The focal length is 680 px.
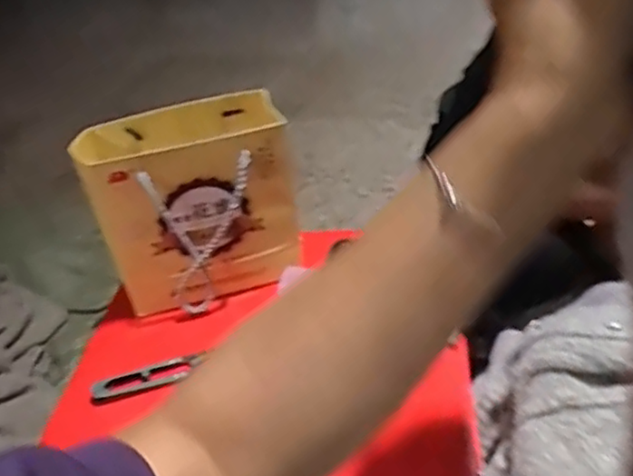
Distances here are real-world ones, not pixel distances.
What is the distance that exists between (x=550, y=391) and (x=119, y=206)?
38.1 cm

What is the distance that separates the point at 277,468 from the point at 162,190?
28.7 centimetres

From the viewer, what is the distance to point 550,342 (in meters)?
0.593

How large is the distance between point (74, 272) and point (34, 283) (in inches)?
3.33

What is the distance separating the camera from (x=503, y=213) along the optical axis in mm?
260

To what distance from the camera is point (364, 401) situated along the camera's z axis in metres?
0.287

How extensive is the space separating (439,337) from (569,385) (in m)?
0.328

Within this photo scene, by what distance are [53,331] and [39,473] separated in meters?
1.104

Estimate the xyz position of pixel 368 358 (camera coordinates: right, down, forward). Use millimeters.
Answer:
(22, 50, 283)

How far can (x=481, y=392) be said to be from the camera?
706 millimetres

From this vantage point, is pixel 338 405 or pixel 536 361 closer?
pixel 338 405

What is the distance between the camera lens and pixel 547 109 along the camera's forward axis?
24.6 cm

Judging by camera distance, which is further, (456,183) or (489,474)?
(489,474)

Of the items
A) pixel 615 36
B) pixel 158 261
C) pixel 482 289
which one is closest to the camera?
pixel 615 36

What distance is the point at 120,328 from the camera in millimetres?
567

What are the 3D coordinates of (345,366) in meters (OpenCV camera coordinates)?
(0.012, 0.054, 0.284)

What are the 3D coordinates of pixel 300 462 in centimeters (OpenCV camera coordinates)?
(-0.7, 9.6, 28.9)

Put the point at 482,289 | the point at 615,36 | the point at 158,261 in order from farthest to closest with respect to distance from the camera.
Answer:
1. the point at 158,261
2. the point at 482,289
3. the point at 615,36

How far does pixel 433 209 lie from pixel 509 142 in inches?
1.48

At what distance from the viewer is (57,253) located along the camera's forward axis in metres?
1.445

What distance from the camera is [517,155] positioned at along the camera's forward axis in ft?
0.819

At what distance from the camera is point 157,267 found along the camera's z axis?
0.555 metres

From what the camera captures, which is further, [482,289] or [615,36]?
[482,289]
